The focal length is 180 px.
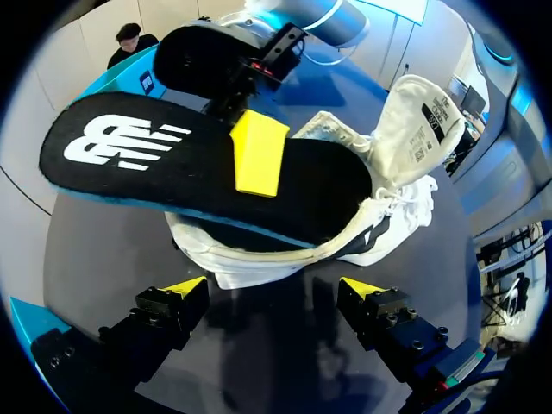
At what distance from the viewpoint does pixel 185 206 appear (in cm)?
6.6

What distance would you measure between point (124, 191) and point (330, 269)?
189 mm

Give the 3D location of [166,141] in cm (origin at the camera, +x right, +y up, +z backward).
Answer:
(-4.6, 3.0, -6.4)

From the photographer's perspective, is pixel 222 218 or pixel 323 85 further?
pixel 323 85

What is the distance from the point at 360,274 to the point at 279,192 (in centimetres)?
15.2

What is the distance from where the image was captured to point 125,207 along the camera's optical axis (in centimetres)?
20.7

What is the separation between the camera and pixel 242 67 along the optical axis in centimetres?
9.4

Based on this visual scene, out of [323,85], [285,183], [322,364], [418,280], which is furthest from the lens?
[323,85]

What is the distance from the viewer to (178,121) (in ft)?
0.228

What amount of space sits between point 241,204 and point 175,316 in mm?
60

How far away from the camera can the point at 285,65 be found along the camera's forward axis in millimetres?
104

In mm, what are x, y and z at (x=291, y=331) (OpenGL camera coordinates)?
(17, -121, -154)

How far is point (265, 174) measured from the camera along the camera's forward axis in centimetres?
8.5

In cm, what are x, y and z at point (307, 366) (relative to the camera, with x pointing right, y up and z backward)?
(3.4, -16.0, -13.6)

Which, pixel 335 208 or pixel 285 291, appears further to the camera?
pixel 285 291

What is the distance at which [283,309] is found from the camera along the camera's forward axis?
165 millimetres

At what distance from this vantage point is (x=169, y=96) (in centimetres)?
33.9

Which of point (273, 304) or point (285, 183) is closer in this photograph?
point (285, 183)

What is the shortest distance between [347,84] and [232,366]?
1.990ft

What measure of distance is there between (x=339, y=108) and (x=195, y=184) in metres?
0.353

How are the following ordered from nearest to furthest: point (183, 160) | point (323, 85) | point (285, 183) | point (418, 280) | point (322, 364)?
point (183, 160), point (285, 183), point (322, 364), point (418, 280), point (323, 85)

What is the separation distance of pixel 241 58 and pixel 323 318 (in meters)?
0.242

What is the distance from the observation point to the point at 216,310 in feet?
0.528
